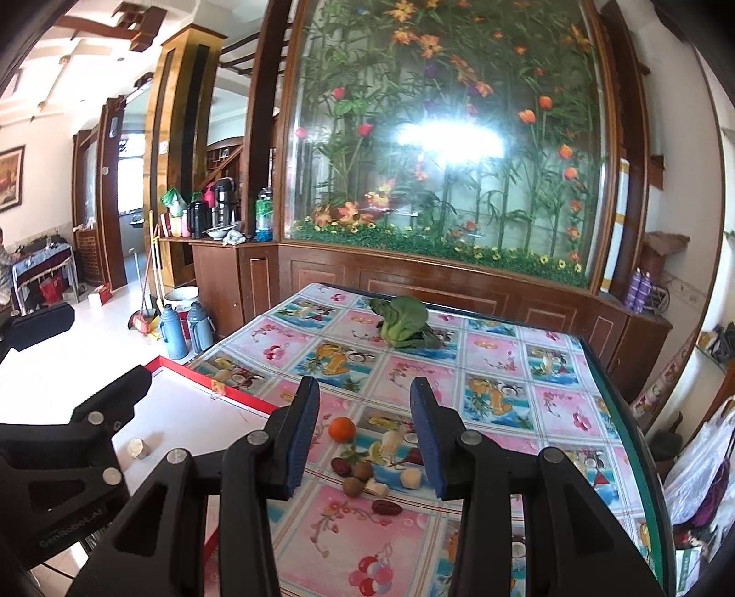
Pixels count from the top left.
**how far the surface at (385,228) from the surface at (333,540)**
1.37m

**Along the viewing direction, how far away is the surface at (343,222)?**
1.43m

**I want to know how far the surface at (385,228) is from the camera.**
1.41m

